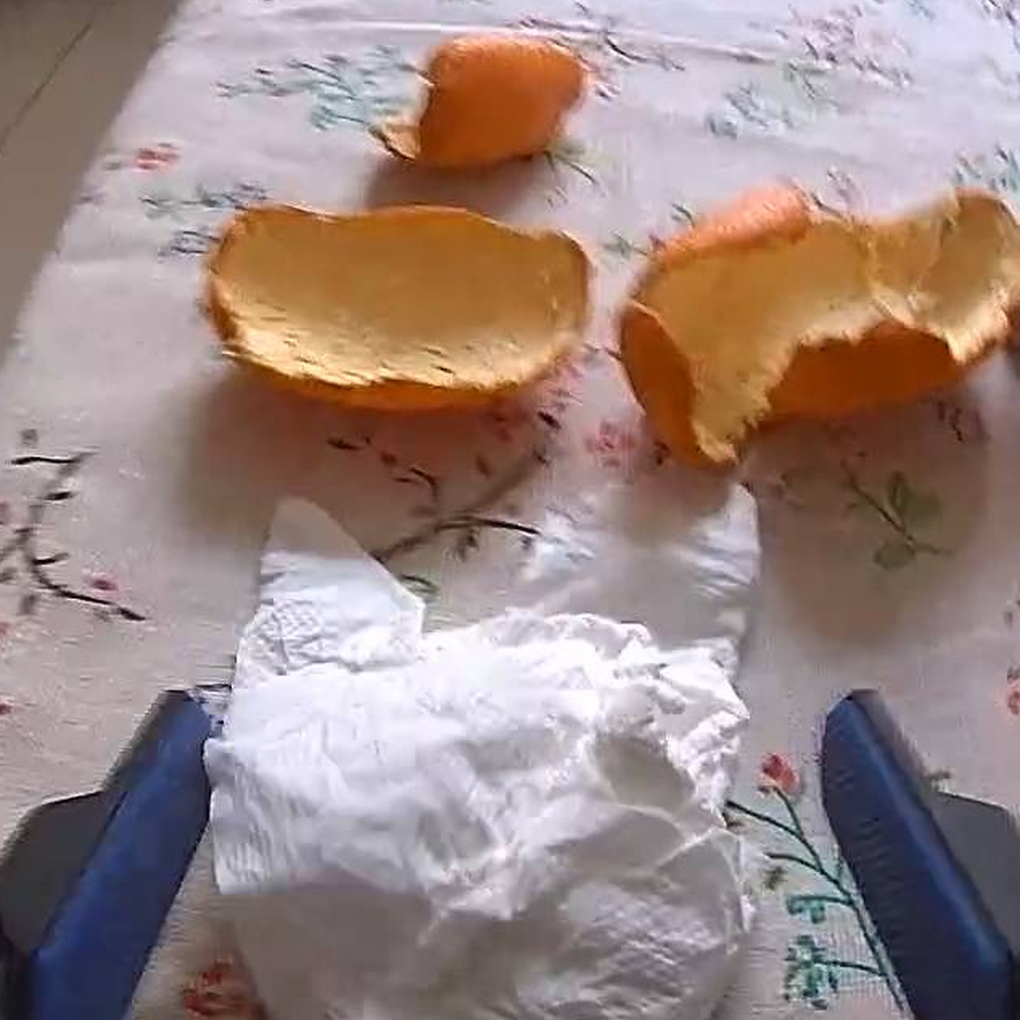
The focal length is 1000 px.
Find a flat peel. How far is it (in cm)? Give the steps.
Location: (396, 304)
Edges: (205, 308), (592, 308)
Size in pixels = 592 − 205 = 387 px
Physical size ≈ 7.0 cm
Depth = focal length × physical size ÷ size in pixels = 1000 × 7.0 ÷ 387 = 18.1 cm
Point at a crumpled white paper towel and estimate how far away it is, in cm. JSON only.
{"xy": [504, 848], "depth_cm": 10.7}
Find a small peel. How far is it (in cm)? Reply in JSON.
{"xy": [496, 103], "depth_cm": 21.9}
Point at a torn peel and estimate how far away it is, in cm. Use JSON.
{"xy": [822, 341], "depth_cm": 16.3}
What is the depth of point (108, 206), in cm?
21.2
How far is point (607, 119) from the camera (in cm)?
25.4
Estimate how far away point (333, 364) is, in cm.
16.7
